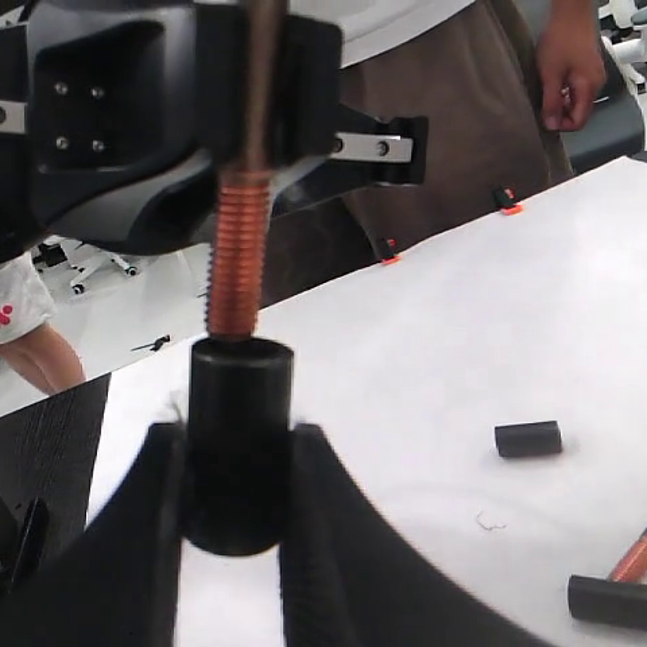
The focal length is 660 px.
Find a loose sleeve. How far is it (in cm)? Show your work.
Pixel: (529, 440)
Edges: (527, 424), (530, 458)
Span in the image = √((530 - 527)² + (458 - 424)²) = 34 px
Actual span ≈ 1.8 cm
Depth = focal length × actual span / span in the image = 660 × 1.8 / 34 = 34.9 cm
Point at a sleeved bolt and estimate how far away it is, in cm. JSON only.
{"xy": [620, 589], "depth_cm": 27.0}
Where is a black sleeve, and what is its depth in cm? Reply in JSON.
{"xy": [237, 434], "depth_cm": 10.3}
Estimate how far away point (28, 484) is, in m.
0.575
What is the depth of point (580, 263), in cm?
56.1
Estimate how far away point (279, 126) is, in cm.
9.8
